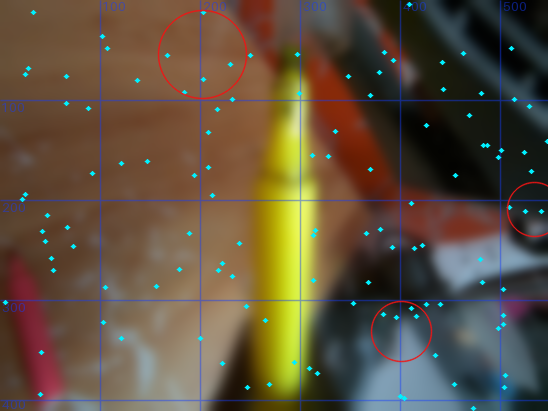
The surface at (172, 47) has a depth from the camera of 43.0 cm.
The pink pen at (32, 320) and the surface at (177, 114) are 29.5 cm apart.
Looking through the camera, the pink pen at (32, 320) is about 18.6 cm away.
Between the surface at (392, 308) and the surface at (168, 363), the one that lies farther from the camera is the surface at (392, 308).
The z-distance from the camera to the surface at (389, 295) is 37.1 cm.
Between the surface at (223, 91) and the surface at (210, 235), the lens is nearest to the surface at (210, 235).
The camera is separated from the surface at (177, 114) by 37.2 cm.
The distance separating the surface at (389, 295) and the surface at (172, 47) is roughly 56.5 cm.
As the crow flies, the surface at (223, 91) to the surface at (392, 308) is 53.3 cm.
